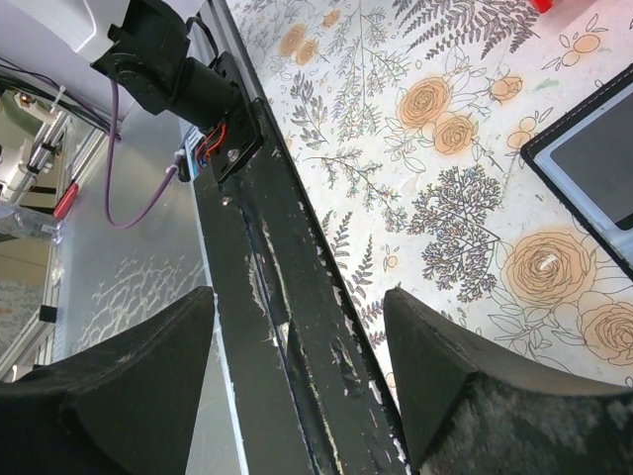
> Please compute the straight-line distance between the point at column 184, row 308 and the point at column 485, row 167. Measure in mm. Roughly is fine.
Around 205 mm.
> Checking: how far is the point at column 485, row 167 from my camera right now? Measure in mm. Roughly is fine.
Estimated at 256 mm.
> The point at column 184, row 308 is how far from the camera? Measure in mm. Roughly is fine.
114 mm, roughly.
> Give the 3D distance separating the point at column 330, row 437 and the point at column 137, row 40. Measure in mm. Roughly is fine.
Somewhere around 365 mm.
> closest to cam between the point at column 137, row 40 and the point at column 330, row 437?
It's the point at column 330, row 437.
> For this image, determine the depth of the point at column 204, row 322. Measure in mm. Roughly is fine.
I'd say 129 mm.
> Camera-to-point at column 99, row 333 range? Measure in mm. Roughly is fine.
Roughly 545 mm.
> Tell me the distance from the camera to the point at column 312, row 45. Measure in mm. Roughly is fine.
I'd say 426 mm.
